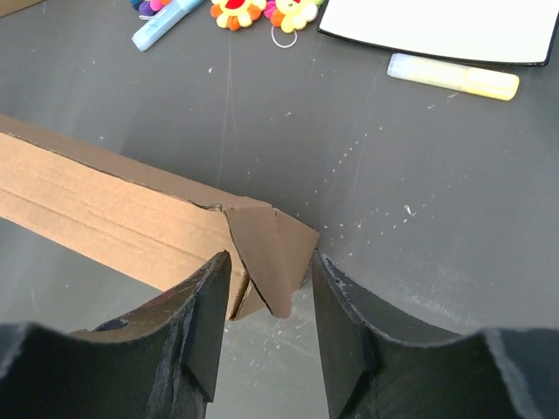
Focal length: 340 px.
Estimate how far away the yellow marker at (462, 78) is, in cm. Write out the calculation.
True size ~ 11.6 cm
Edges: (389, 65), (516, 89)
Apparent size = sqrt((516 - 389)**2 + (89 - 65)**2) = 129 px
Distance = focal length * true size / apparent size = 340 * 11.6 / 129 = 30.6 cm
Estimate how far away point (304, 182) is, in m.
0.36
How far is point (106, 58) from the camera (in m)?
0.44
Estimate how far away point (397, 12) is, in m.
0.34
